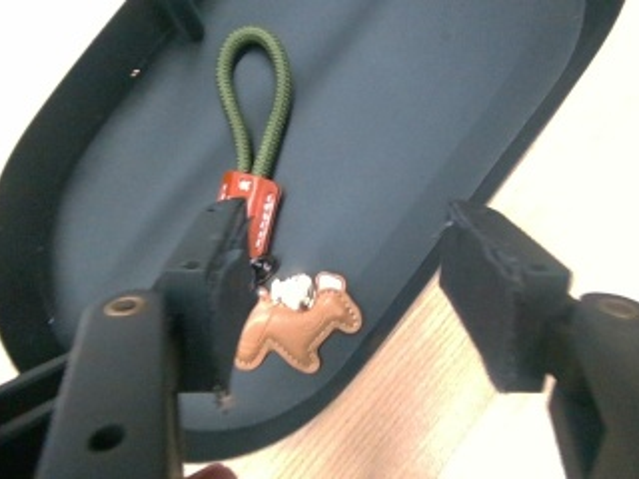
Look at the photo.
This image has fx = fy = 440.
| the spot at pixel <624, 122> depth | 18.0 cm |
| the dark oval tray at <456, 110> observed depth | 18.5 cm |
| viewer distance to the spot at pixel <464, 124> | 18.5 cm |
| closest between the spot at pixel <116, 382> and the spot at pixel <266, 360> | The spot at pixel <116, 382> |
